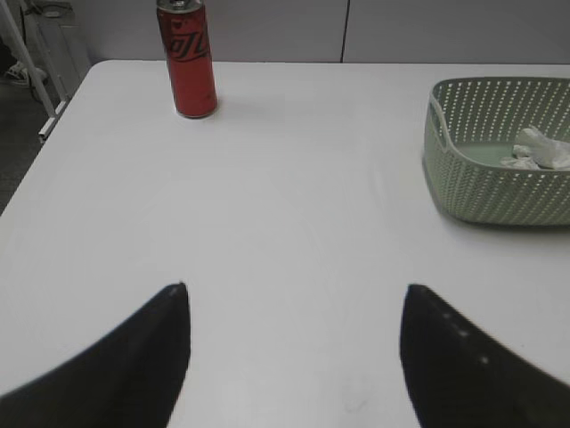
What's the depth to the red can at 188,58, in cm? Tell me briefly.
The red can at 188,58 appears at a camera distance of 51.2 cm.
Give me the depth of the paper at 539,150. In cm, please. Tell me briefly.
From the lens, the paper at 539,150 is about 49.8 cm away.
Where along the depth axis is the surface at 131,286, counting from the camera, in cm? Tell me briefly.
The camera sees the surface at 131,286 at a depth of 39.7 cm.
